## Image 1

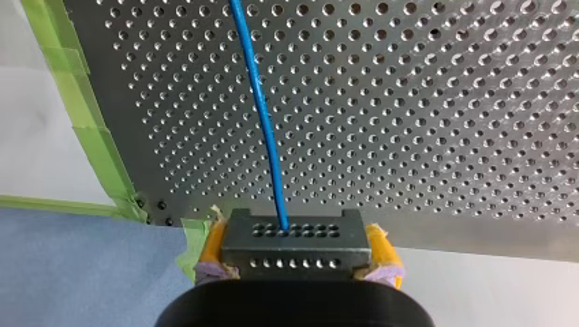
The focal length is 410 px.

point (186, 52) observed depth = 360 millimeters.
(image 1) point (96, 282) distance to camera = 697 millimeters.
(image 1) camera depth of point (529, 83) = 329 millimeters.
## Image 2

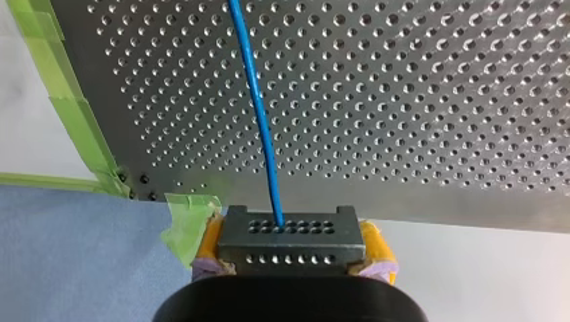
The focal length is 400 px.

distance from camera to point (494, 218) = 440 millimeters.
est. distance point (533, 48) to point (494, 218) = 198 millimeters.
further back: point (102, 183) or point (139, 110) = Point (102, 183).
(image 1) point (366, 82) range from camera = 349 millimeters.
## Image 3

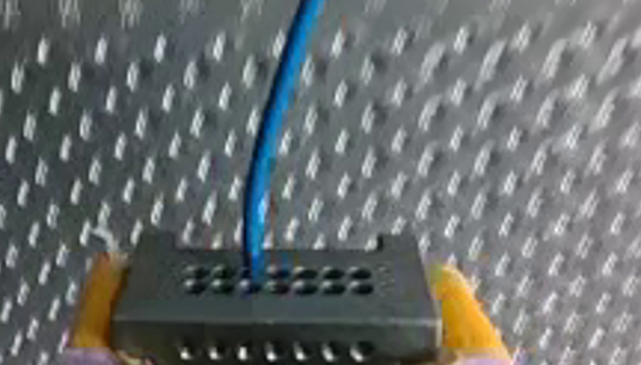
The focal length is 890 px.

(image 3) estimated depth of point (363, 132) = 314 millimeters.
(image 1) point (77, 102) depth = 422 millimeters.
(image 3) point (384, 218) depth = 337 millimeters.
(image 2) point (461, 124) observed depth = 364 millimeters.
